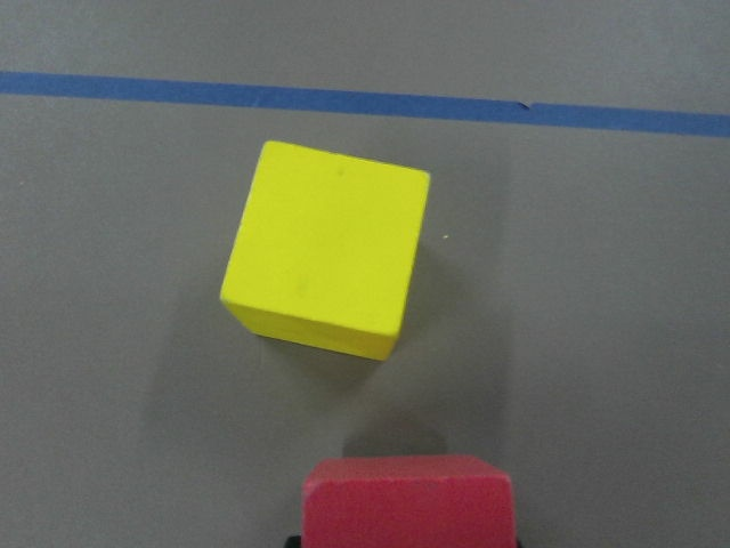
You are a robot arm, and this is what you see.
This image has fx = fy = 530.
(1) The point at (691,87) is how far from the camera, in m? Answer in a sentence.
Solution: Relative to the camera, the point at (691,87) sits at a depth of 0.23 m.
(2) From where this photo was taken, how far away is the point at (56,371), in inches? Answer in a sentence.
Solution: Relative to the camera, the point at (56,371) sits at a depth of 8 in.
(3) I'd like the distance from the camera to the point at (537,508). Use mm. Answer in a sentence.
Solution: From the viewpoint of this photo, the point at (537,508) is 194 mm away.
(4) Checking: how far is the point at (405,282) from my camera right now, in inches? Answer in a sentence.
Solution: The point at (405,282) lies at roughly 6 in from the camera.
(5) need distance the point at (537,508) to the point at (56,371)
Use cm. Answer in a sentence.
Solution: A string stretched from the point at (537,508) to the point at (56,371) would measure 19 cm.
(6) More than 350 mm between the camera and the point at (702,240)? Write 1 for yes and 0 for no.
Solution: 0
